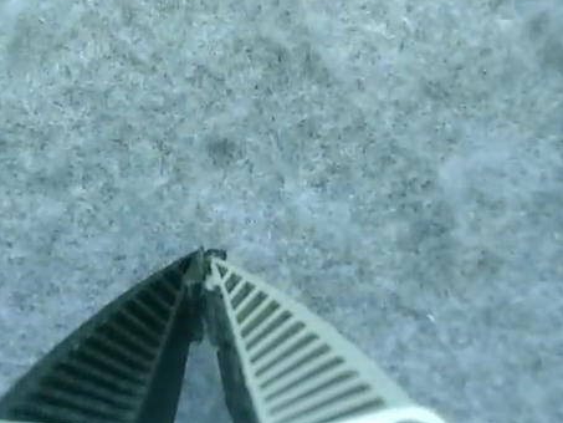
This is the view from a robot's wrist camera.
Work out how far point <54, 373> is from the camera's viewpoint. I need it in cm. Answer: Approx. 8.8 cm.
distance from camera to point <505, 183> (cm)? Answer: Approx. 14.0 cm.
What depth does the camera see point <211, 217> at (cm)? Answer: Approx. 13.8 cm.
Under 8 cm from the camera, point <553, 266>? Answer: No.
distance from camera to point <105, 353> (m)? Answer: Approx. 0.095 m.
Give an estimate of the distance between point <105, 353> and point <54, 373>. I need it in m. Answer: Approx. 0.009 m.
